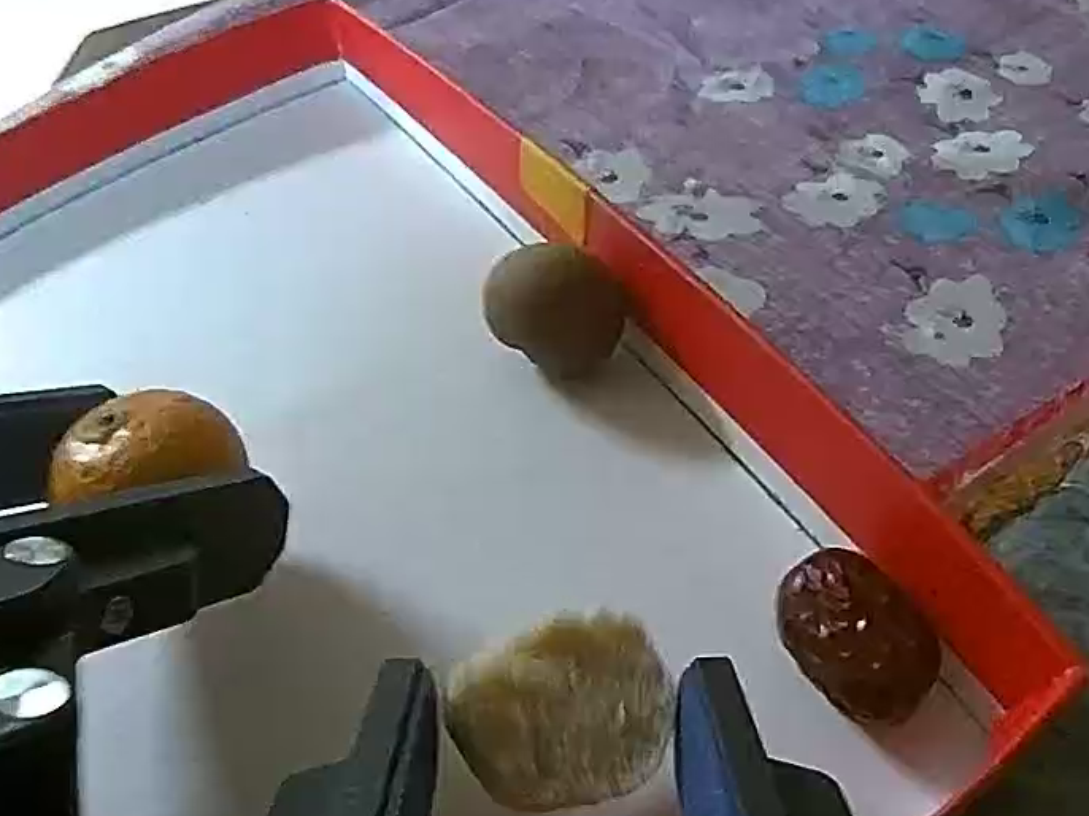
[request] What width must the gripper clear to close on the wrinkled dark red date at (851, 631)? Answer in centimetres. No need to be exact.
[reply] Somewhere near 2 cm.
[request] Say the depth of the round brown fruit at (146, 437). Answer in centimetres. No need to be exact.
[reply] About 14 cm.
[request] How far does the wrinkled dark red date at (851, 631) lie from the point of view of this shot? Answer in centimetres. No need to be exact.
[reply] Depth: 13 cm.
